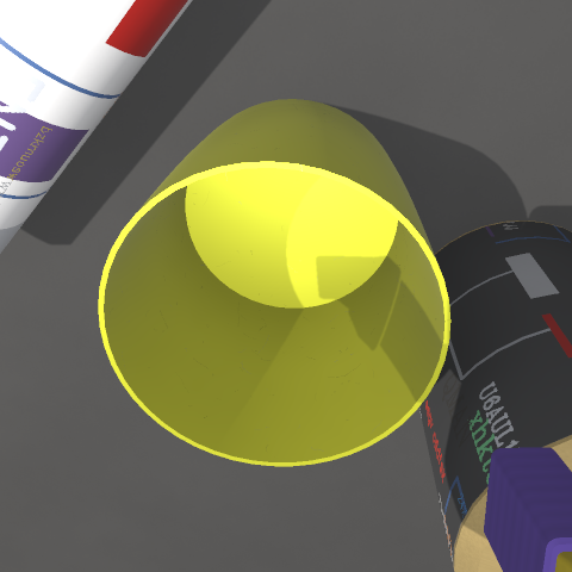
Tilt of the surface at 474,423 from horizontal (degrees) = 90
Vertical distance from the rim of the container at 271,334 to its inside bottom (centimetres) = 7.7
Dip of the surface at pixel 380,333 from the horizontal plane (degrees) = 89
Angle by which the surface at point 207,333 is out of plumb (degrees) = 1
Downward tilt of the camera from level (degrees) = 63
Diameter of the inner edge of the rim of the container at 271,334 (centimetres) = 7.6
